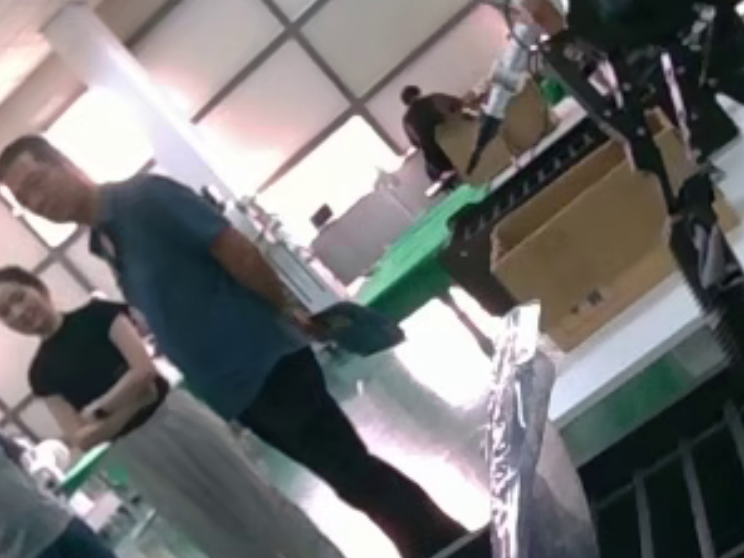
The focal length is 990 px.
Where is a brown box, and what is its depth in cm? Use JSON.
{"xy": [581, 250], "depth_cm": 130.5}
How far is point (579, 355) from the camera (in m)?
1.30
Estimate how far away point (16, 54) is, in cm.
635.8
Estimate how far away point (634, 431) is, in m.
0.68
